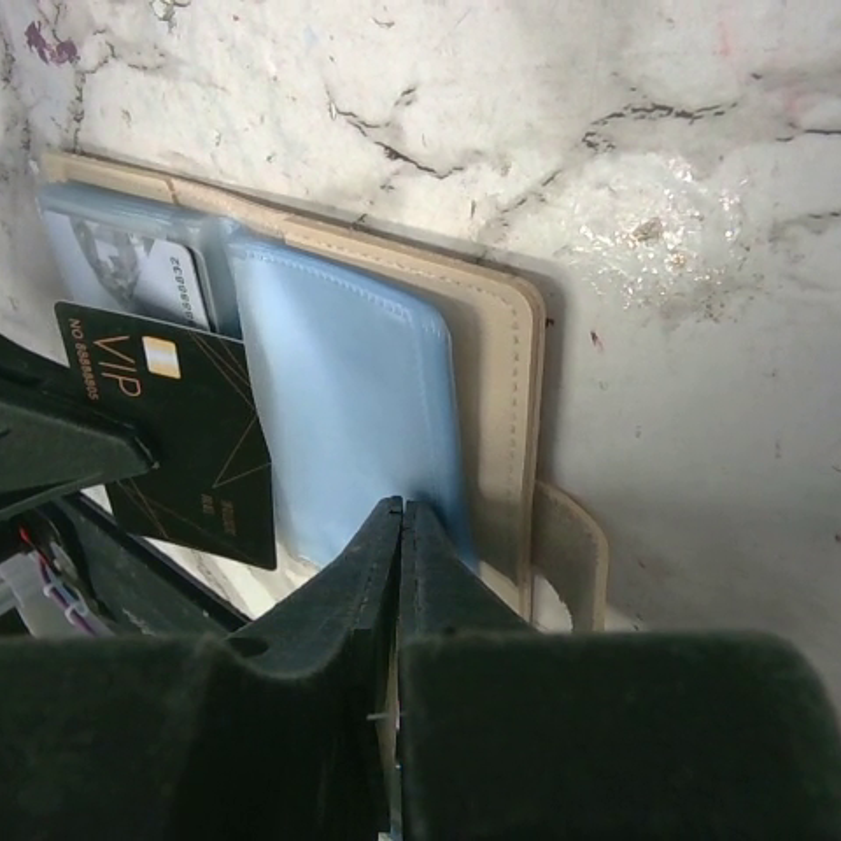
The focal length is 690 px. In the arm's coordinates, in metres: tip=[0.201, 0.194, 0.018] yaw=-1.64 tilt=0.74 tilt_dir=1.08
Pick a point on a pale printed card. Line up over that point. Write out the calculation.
Pale printed card: at (130, 263)
Going straight down, the gripper lands at: (434, 493)
Error right in the picture ≈ -0.080 m
Error up in the picture ≈ 0.041 m
Picture right, in the arm's axes = (cos(yaw), sin(yaw)) = (cos(-1.64), sin(-1.64)) = (-0.069, -0.998)
Picture up, in the arm's axes = (-sin(yaw), cos(yaw)) = (0.998, -0.069)
Move = error right · picture right + error up · picture up = -0.080 · (-0.069, -0.998) + 0.041 · (0.998, -0.069) = (0.046, 0.077) m
New position = tip + move = (0.201, 0.194) + (0.046, 0.077) = (0.247, 0.271) m
Length of the move = √(0.046² + 0.077²) = 0.090 m
Already lined up (within 0.02 m)? 0.090 ≥ 0.02, so no
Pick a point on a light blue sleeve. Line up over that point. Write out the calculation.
Light blue sleeve: at (349, 403)
Going straight down, the gripper lands at: (434, 493)
Error right in the picture ≈ -0.015 m
Error up in the picture ≈ 0.023 m
Picture right, in the arm's axes = (cos(yaw), sin(yaw)) = (cos(-1.64), sin(-1.64)) = (-0.069, -0.998)
Picture up, in the arm's axes = (-sin(yaw), cos(yaw)) = (0.998, -0.069)
Move = error right · picture right + error up · picture up = -0.015 · (-0.069, -0.998) + 0.023 · (0.998, -0.069) = (0.024, 0.013) m
New position = tip + move = (0.201, 0.194) + (0.024, 0.013) = (0.225, 0.207) m
Length of the move = √(0.024² + 0.013²) = 0.027 m
Already lined up (within 0.02 m)? 0.027 ≥ 0.02, so no
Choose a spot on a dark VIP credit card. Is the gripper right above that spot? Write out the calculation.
Dark VIP credit card: at (191, 447)
Going straight down, the gripper lands at: (434, 493)
Error right in the picture ≈ -0.070 m
Error up in the picture ≈ -0.008 m (measured parallel to the ground, though from here the point appears above the landing spot)
Picture right, in the arm's axes = (cos(yaw), sin(yaw)) = (cos(-1.64), sin(-1.64)) = (-0.069, -0.998)
Picture up, in the arm's axes = (-sin(yaw), cos(yaw)) = (0.998, -0.069)
Move = error right · picture right + error up · picture up = -0.070 · (-0.069, -0.998) + (-0.008) · (0.998, -0.069) = (-0.003, 0.070) m
New position = tip + move = (0.201, 0.194) + (-0.003, 0.070) = (0.198, 0.264) m
Length of the move = √((-0.003)² + 0.070²) = 0.070 m
Lined up (within 0.02 m)? 0.070 ≥ 0.02, so no
